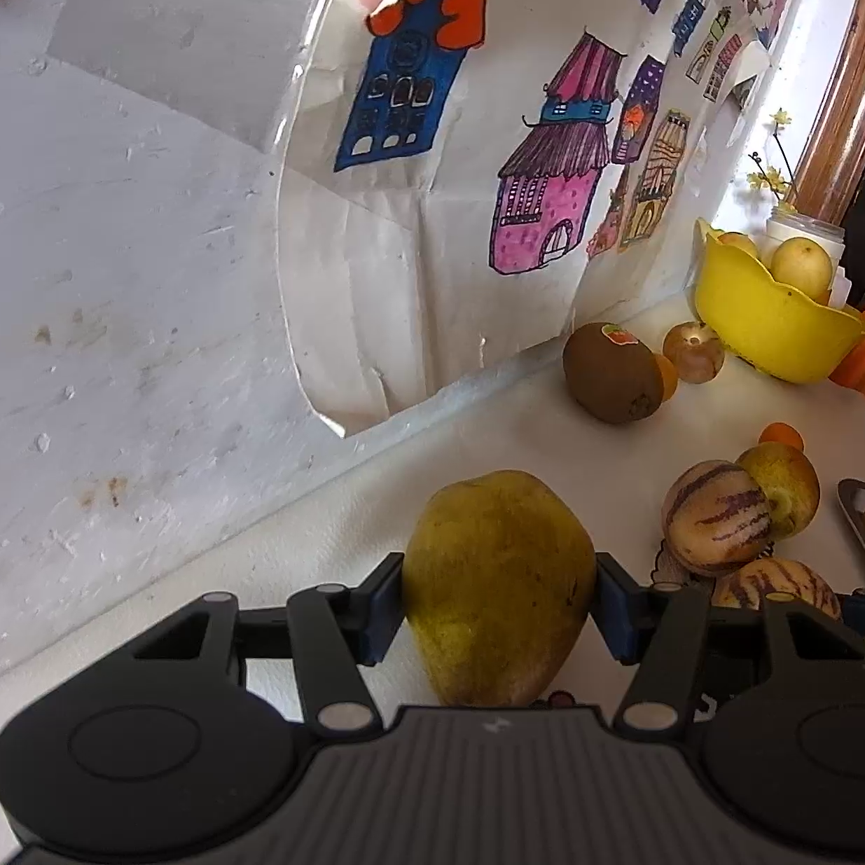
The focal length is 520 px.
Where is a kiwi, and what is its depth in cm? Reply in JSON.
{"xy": [611, 370], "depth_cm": 27.1}
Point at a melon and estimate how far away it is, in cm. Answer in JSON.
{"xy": [716, 518], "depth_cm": 19.3}
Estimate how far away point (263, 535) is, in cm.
16.1
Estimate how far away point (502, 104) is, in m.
0.147
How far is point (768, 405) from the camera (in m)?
0.402
